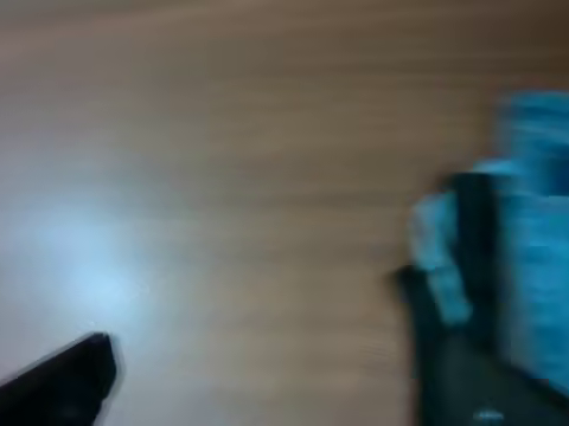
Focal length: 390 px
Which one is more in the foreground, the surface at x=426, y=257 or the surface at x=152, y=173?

The surface at x=426, y=257

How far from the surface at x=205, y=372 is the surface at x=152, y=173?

About 0.187 meters

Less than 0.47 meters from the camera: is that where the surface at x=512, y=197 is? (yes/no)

Yes

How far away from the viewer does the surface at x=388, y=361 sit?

About 0.300 meters

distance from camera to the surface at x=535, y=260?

About 0.269 meters

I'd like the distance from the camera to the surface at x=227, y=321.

About 0.325 meters

